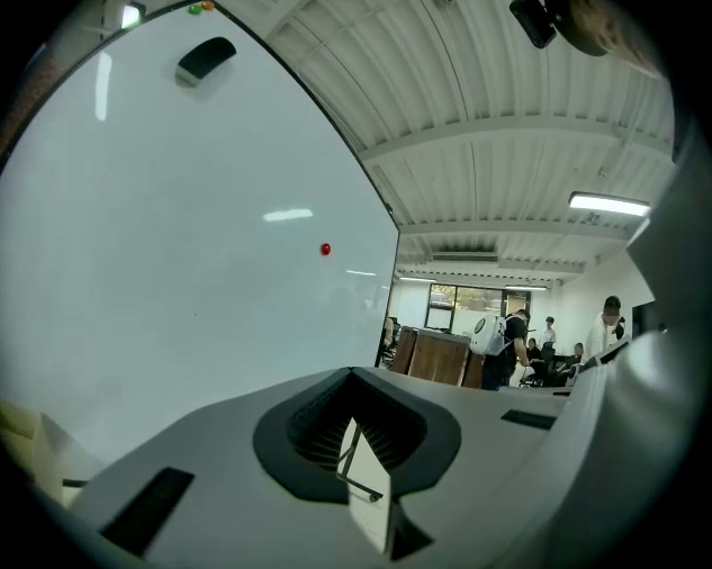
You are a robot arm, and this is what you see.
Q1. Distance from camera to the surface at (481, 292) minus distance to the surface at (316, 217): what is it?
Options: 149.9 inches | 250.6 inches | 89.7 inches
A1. 149.9 inches

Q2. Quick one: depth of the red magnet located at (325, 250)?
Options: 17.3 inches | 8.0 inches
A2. 17.3 inches

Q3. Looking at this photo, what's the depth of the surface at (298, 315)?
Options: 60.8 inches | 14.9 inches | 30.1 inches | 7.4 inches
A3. 14.9 inches

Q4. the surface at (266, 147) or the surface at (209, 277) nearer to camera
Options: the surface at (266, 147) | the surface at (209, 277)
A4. the surface at (209, 277)

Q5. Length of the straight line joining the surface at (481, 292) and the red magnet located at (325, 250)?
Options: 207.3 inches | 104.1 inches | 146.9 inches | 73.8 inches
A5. 207.3 inches

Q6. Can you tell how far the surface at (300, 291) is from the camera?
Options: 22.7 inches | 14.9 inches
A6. 14.9 inches

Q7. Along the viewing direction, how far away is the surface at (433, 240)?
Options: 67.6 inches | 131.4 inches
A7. 131.4 inches

